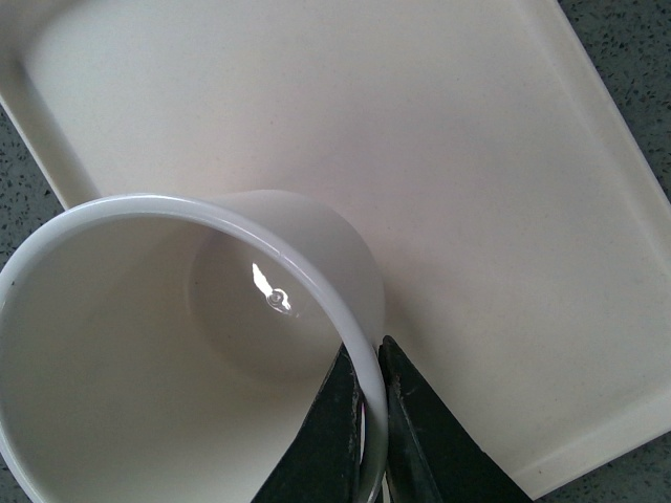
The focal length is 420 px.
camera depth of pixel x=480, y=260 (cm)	18
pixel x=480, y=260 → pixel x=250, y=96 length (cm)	12
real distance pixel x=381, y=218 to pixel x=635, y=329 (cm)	12
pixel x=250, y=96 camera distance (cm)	18
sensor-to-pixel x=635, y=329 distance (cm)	18
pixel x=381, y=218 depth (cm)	18
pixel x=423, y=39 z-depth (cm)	18
